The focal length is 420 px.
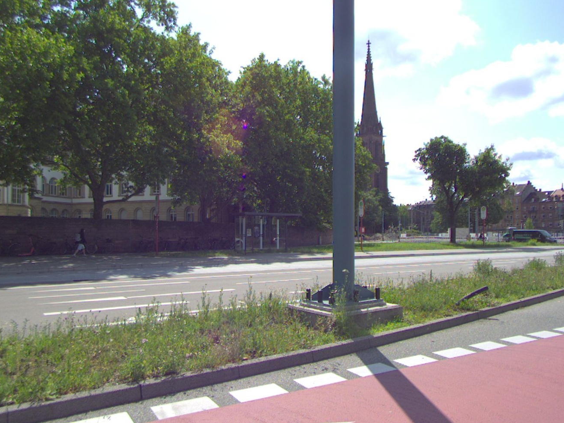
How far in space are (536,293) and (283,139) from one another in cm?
2965

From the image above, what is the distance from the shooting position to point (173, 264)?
19457 mm

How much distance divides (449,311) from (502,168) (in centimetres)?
4290

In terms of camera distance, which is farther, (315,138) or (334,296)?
(315,138)

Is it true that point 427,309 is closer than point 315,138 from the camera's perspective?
Yes

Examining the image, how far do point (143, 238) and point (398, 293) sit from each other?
25.0 metres

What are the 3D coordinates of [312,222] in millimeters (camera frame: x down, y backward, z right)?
(1466, -57001, 3928)

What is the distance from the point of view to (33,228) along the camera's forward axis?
23.6m

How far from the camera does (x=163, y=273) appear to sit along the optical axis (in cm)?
1606

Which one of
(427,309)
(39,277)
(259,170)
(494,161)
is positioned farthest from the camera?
(494,161)

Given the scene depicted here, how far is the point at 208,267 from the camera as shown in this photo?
62.5 ft

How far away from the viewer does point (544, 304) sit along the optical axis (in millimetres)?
8713

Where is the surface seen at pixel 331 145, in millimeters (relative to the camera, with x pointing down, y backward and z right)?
(-949, -6546, 736)

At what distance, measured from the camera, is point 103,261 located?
18.6 meters

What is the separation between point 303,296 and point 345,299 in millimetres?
579

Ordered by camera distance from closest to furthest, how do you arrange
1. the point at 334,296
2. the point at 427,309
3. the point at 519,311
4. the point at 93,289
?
the point at 334,296
the point at 427,309
the point at 519,311
the point at 93,289

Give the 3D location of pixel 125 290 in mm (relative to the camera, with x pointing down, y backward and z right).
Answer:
(1968, -10561, -4045)

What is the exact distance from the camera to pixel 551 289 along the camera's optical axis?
10449mm

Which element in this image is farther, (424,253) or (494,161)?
(494,161)

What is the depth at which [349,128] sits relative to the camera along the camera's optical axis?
6.59 metres

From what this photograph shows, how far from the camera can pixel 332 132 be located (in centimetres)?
652

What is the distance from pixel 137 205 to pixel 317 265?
48423mm

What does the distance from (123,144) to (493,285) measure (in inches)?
813
